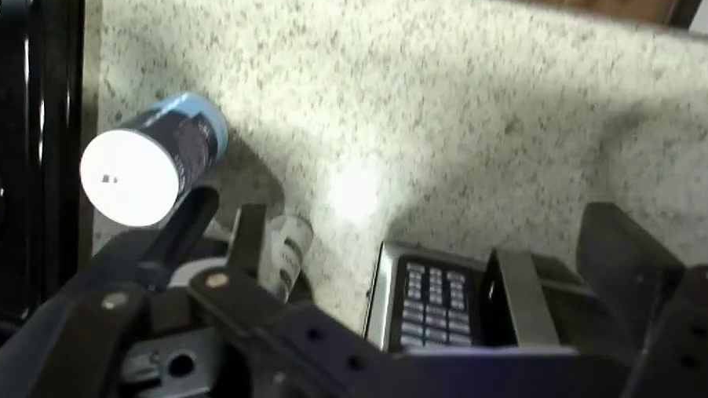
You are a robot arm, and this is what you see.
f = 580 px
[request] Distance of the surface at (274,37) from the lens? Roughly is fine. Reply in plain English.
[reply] In camera coordinates, the surface at (274,37) has a depth of 44 centimetres.
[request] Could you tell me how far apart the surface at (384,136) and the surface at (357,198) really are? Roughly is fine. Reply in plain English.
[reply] Between the surface at (384,136) and the surface at (357,198), the distance is 6 centimetres.
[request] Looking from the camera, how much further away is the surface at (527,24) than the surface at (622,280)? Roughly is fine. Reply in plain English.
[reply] The range offset of the surface at (527,24) beyond the surface at (622,280) is 29 centimetres.
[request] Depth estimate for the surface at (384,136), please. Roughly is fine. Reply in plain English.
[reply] The camera sees the surface at (384,136) at a depth of 47 centimetres.
